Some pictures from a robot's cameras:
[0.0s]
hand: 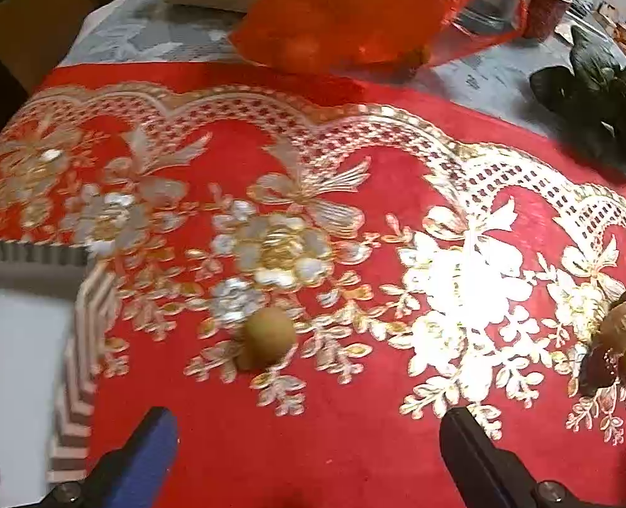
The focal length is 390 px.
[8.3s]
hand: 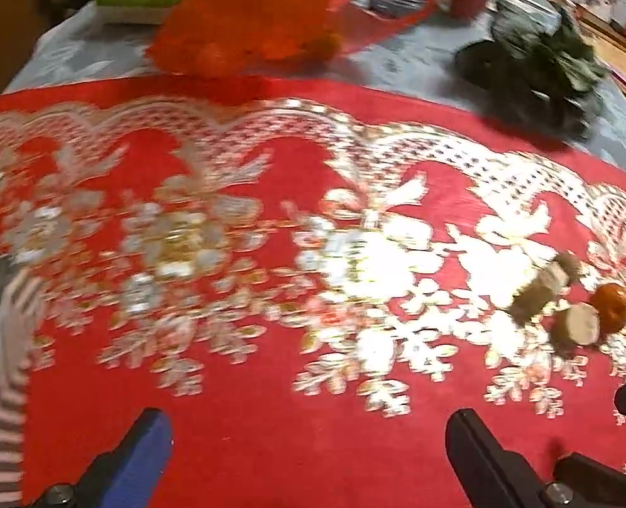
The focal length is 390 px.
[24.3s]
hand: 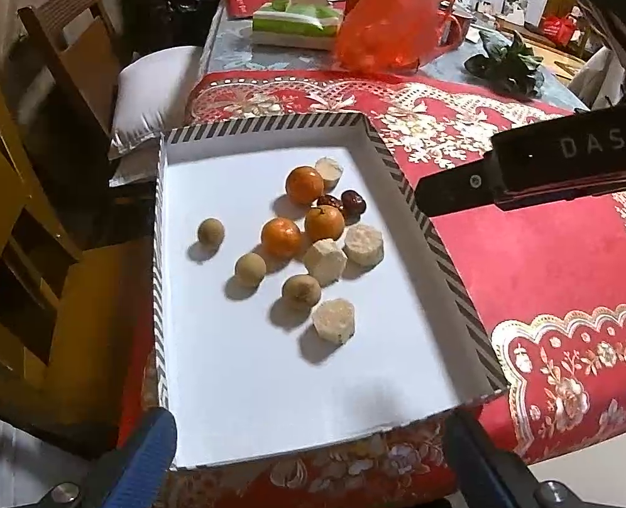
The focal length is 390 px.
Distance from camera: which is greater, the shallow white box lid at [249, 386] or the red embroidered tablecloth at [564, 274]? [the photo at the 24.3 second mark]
the red embroidered tablecloth

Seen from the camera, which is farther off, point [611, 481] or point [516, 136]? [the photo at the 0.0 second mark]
point [516, 136]

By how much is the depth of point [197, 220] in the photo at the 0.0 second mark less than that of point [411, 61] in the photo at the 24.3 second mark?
34.7cm

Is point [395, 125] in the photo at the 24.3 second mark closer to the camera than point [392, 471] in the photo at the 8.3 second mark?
no

